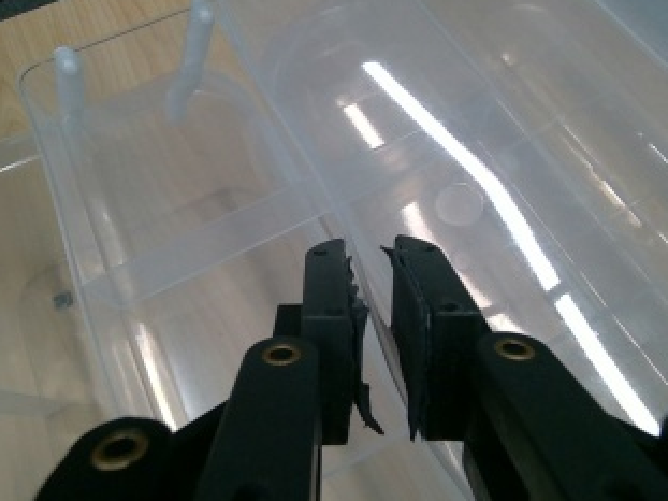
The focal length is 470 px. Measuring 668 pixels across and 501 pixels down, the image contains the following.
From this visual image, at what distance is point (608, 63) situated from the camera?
14.30 inches

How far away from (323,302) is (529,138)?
1.008ft

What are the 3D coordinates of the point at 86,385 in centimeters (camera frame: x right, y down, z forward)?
(-14.8, 8.1, 27.8)

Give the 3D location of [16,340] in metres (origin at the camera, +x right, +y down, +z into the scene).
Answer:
(-0.199, 0.057, 0.290)

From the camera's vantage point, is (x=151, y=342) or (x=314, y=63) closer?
(x=151, y=342)

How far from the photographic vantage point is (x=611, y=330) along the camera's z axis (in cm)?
28.3

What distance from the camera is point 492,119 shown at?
34.5 centimetres

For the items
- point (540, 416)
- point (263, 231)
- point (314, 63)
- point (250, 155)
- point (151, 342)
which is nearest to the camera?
point (540, 416)

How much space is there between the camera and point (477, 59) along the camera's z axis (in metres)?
0.37

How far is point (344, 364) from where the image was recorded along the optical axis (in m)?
0.08

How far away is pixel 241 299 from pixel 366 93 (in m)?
0.18

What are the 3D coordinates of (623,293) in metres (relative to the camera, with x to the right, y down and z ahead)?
(0.181, 0.027, 0.291)

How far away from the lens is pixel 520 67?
0.36m

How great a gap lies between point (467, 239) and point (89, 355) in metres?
0.25

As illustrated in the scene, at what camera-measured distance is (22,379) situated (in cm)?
28.1

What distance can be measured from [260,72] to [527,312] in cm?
26.3

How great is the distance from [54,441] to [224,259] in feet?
0.47

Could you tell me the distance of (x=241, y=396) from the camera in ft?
0.20

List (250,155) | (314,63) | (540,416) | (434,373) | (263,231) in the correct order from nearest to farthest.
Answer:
(540,416) < (434,373) < (263,231) < (250,155) < (314,63)

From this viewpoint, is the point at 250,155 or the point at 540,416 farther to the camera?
the point at 250,155

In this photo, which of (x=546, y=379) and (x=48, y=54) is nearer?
(x=546, y=379)

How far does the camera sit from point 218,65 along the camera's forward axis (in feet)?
1.21

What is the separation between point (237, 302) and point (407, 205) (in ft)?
0.42
